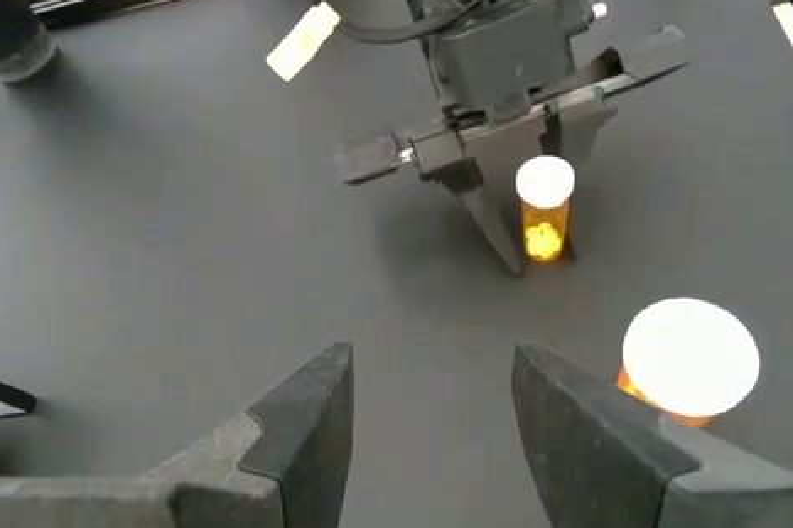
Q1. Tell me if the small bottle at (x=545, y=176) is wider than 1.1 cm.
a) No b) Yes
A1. b) Yes

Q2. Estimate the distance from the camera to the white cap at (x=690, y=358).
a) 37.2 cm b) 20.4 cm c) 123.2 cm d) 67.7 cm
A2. b) 20.4 cm

